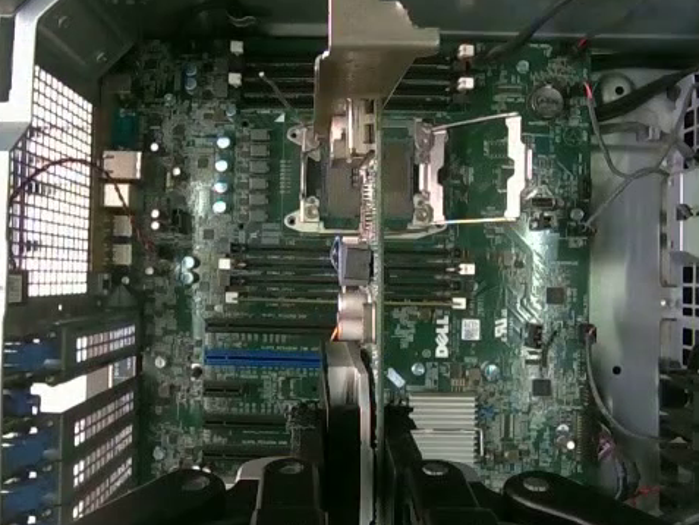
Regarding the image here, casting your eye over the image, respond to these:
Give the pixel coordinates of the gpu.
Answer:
(353, 318)

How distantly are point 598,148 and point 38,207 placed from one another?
1.092 feet

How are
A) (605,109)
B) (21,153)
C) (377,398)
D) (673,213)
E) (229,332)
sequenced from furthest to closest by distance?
(605,109)
(229,332)
(673,213)
(21,153)
(377,398)

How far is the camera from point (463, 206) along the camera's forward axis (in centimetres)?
37.1

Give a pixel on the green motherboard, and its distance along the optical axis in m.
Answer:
[510,282], 0.371 m

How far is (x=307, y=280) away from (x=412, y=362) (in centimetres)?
8.5

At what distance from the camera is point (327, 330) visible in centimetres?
36.5

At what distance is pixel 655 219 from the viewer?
1.276 ft

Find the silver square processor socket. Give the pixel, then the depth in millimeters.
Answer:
(479,179), 372 millimeters

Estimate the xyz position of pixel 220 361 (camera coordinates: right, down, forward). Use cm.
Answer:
(-8.1, 6.2, 35.9)

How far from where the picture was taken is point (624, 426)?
382mm

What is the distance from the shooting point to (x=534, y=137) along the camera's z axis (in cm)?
37.4

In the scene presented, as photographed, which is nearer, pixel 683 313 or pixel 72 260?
pixel 72 260

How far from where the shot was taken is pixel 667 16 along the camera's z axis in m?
0.343

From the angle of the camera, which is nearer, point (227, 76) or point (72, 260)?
point (72, 260)

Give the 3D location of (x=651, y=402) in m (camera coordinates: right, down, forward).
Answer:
(0.196, 0.091, 0.385)

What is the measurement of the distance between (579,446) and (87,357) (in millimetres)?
297

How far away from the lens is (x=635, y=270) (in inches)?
15.26

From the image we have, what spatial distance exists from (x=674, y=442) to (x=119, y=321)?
1.051 ft

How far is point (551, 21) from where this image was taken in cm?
35.2
